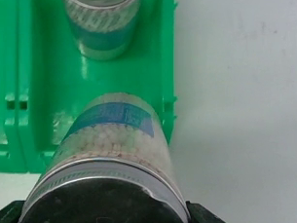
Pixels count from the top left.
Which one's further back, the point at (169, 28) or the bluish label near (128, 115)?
My answer is the point at (169, 28).
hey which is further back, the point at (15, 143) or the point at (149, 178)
The point at (15, 143), it's more distant.
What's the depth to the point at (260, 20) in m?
It's roughly 0.398 metres from the lens.
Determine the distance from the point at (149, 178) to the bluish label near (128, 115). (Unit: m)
Approximately 0.060 metres.
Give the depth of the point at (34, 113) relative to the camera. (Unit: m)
The depth is 0.304 metres.
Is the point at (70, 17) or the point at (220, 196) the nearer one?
The point at (70, 17) is nearer.
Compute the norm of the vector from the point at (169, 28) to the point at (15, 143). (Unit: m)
Somewhere around 0.152 metres.
